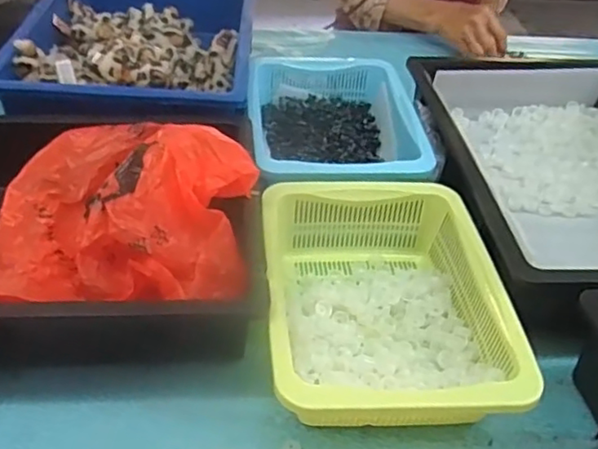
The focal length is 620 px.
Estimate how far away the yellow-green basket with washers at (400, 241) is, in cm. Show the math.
Edges: (270, 363), (537, 363)
Real span ≈ 25.0 cm
Span in pixels = 537 - 270 = 267 px
Distance = focal length × real span / span in pixels = 620 × 25.0 / 267 = 58.1 cm
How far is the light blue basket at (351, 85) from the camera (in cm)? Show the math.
Edges: (248, 118), (418, 116)
Real span ≈ 22.0 cm
Span in pixels = √((418 - 248)² + (118 - 116)²) = 170 px
Distance = focal length × real span / span in pixels = 620 × 22.0 / 170 = 80.2 cm
